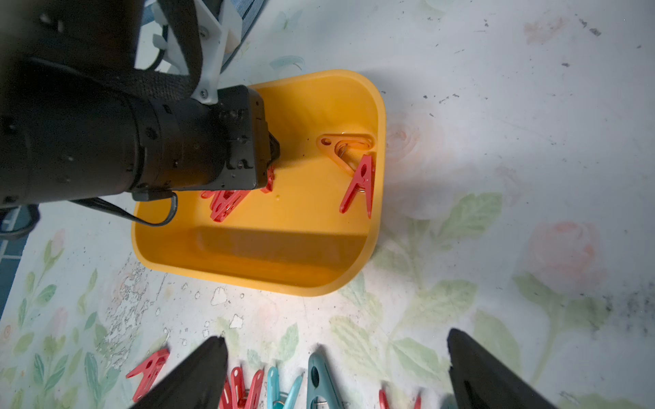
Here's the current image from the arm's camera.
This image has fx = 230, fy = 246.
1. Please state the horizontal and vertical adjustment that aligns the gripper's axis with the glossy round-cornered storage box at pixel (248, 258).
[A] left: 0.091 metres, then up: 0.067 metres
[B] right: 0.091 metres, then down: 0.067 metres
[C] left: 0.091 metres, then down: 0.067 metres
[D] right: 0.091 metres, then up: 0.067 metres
C
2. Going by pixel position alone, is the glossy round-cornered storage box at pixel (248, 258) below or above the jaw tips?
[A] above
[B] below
A
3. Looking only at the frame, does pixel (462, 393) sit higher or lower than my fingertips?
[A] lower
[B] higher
A
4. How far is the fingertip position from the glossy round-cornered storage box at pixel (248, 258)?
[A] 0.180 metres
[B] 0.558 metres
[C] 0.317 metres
A
